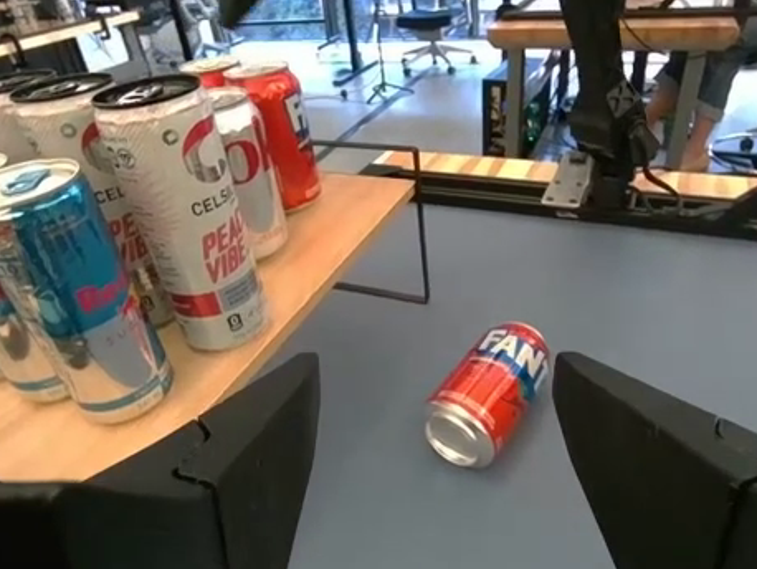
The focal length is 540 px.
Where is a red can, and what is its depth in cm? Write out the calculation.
Pixel: (270, 81)
Endpoints: (255, 64), (315, 198)
Size in the image = √((315 - 255)² + (198 - 64)²) = 147 px
Actual size ≈ 12.2 cm
Distance = focal length · actual size / size in the image = 540 · 12.2 / 147 = 44.8 cm
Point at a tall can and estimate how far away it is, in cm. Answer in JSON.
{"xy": [27, 210], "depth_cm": 21.4}
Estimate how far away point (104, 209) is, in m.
0.302
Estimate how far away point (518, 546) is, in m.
0.352
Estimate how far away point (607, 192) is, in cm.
68.4
